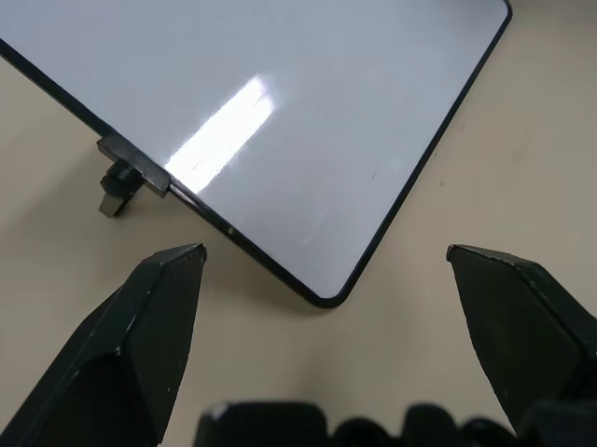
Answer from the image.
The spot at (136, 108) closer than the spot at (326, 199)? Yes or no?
yes
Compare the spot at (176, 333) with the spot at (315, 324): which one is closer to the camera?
spot at (176, 333)
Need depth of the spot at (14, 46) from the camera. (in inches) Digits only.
4.9
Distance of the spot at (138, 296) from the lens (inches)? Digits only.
2.6
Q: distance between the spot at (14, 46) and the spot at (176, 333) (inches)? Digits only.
4.7
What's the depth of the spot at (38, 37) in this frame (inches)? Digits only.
5.0
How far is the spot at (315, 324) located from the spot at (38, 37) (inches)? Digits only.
6.1
